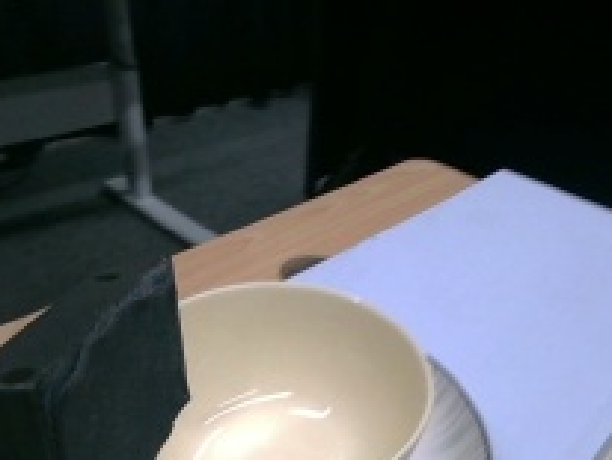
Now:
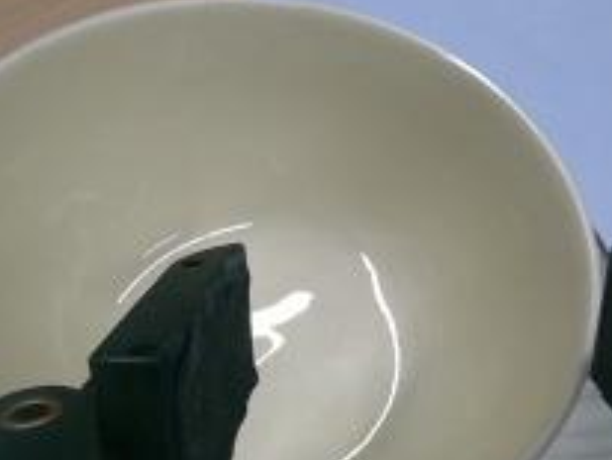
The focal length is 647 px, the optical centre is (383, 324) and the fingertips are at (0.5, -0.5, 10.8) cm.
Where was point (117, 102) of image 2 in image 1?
[206, 336]
